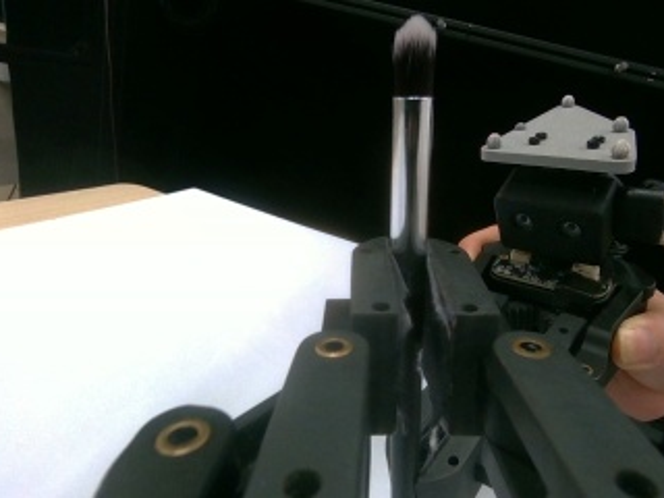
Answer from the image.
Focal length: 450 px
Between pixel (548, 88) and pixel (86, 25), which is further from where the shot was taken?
I think pixel (86, 25).

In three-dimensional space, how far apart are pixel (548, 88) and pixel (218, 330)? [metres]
It comes to 0.942 m.

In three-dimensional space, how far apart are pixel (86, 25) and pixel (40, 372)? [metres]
I'd say 1.256 m.

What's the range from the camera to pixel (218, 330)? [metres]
Its depth is about 0.316 m.

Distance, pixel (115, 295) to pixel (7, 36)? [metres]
Around 1.091 m.

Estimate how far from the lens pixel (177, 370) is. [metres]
About 0.269 m.

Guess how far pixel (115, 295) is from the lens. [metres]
It's roughly 0.329 m from the lens.

